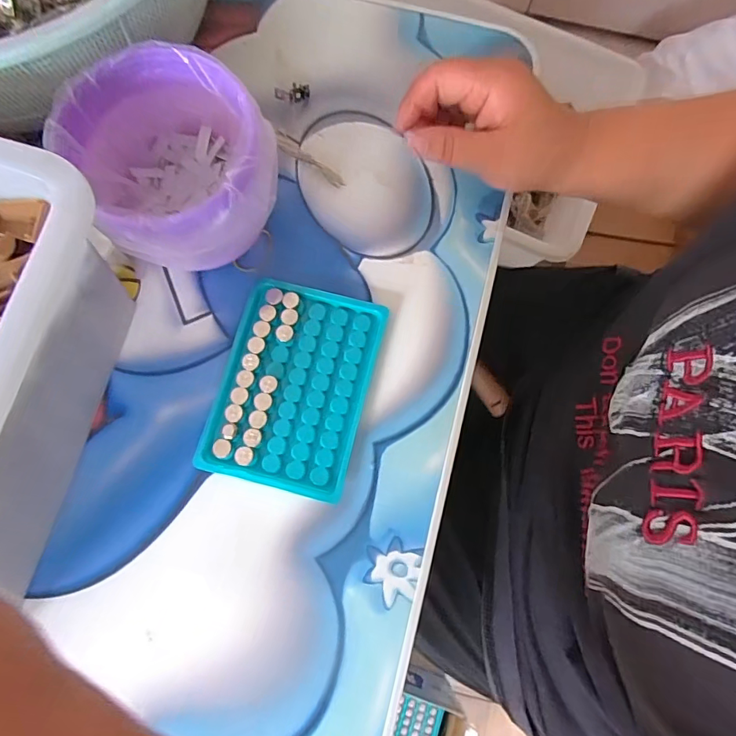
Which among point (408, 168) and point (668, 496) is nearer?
point (668, 496)

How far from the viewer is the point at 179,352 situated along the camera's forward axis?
0.313 meters

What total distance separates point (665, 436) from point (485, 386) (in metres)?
0.176

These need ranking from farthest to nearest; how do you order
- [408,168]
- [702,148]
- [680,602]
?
1. [408,168]
2. [702,148]
3. [680,602]

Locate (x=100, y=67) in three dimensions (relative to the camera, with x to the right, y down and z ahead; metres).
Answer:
(-0.147, -0.165, 0.255)

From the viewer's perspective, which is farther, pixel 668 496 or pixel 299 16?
pixel 299 16

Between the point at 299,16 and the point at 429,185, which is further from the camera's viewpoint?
the point at 299,16

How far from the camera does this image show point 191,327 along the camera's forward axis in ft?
1.040

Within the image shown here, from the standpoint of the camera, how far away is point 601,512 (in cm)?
22.2

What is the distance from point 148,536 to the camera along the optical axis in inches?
11.33

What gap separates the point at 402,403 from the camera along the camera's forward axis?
0.307 metres

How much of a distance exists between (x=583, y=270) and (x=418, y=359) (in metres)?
0.180

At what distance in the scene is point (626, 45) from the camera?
103.7cm

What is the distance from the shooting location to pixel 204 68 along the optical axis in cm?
26.3

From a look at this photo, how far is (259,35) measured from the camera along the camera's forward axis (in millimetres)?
370

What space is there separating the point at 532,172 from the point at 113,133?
26.2cm

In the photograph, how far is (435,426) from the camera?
0.304 metres

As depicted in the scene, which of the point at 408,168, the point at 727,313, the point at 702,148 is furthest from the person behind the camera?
the point at 408,168

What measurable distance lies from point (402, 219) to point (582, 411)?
0.584 ft

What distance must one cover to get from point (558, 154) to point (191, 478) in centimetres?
30.7

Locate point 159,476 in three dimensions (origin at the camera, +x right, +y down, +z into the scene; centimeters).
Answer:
(-13.3, 6.9, 29.6)

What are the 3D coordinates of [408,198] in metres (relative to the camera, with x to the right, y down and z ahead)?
(0.030, -0.124, 0.340)

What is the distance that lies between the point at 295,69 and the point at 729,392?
363 mm
